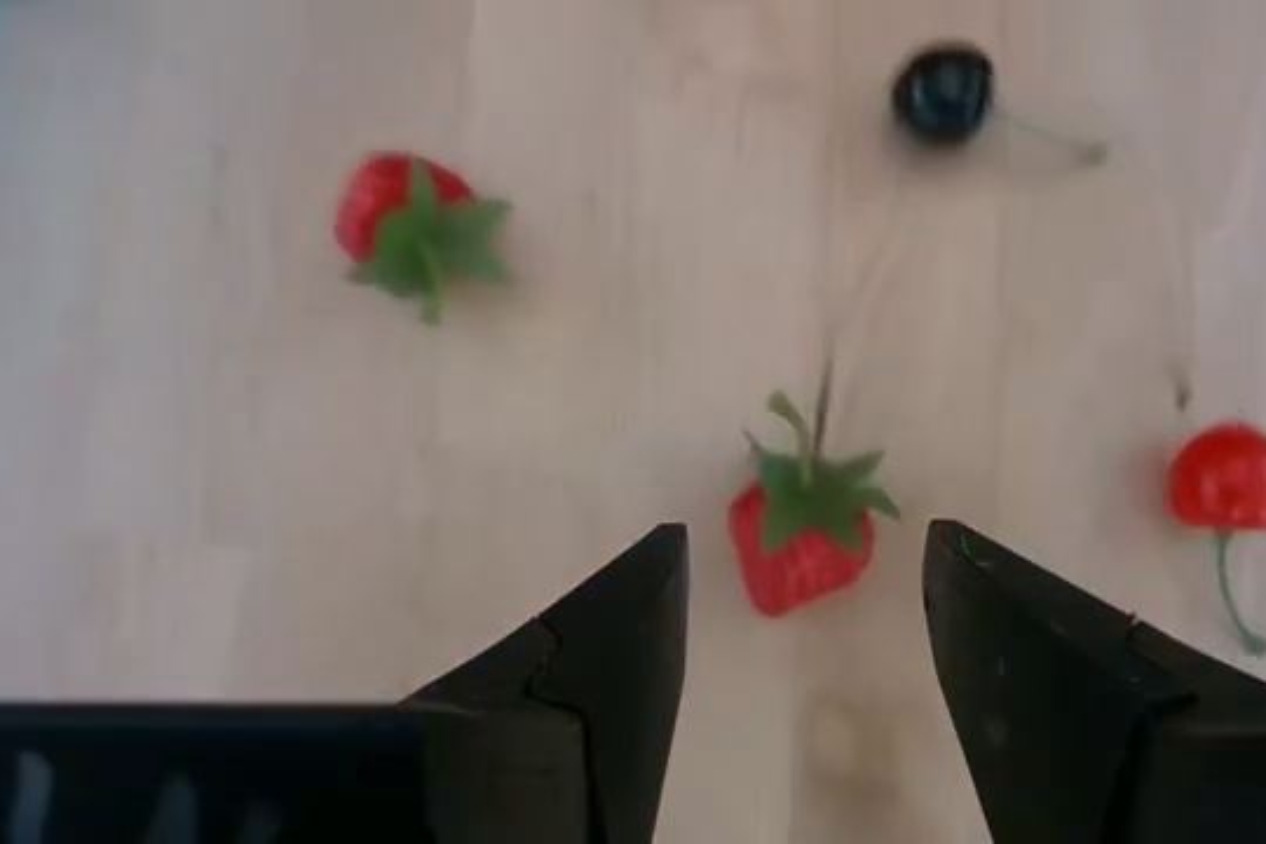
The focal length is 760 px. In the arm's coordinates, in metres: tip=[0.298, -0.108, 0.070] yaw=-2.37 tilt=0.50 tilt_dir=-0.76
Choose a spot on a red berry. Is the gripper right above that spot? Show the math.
Red berry: at (814, 566)
Where the gripper would land: (773, 557)
Offset right in the image ≈ 0.008 m
Offset up in the image ≈ -0.002 m
Image right, in the arm's axes = (cos(yaw), sin(yaw)) = (cos(-2.37), sin(-2.37)) = (-0.717, -0.697)
Image up, in the arm's axes = (-sin(yaw), cos(yaw)) = (0.697, -0.717)
Move = offset right * image right + offset up * image up = 0.008 * (-0.717, -0.697) + (-0.002) * (0.697, -0.717) = (-0.007, -0.004) m
Target = tip + move = (0.298, -0.108) + (-0.007, -0.004) = (0.291, -0.112) m
Length of the move = sqrt((-0.007)^2 + (-0.004)^2) = 0.008 m
Lined up (within 0.02 m)? 0.008 < 0.02, so yes
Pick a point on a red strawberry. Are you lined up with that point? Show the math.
Red strawberry: at (418, 226)
Where the gripper would land: (773, 557)
Offset right in the image ≈ -0.080 m
Offset up in the image ≈ 0.073 m
Image right, in the arm's axes = (cos(yaw), sin(yaw)) = (cos(-2.37), sin(-2.37)) = (-0.717, -0.697)
Image up, in the arm's axes = (-sin(yaw), cos(yaw)) = (0.697, -0.717)
Move = offset right * image right + offset up * image up = -0.080 * (-0.717, -0.697) + 0.073 * (0.697, -0.717) = (0.108, 0.003) m
Target = tip + move = (0.298, -0.108) + (0.108, 0.003) = (0.406, -0.105) m
Length of the move = sqrt(0.108^2 + 0.003^2) = 0.108 m
Lined up (within 0.02 m)? 0.108 >= 0.02, so no
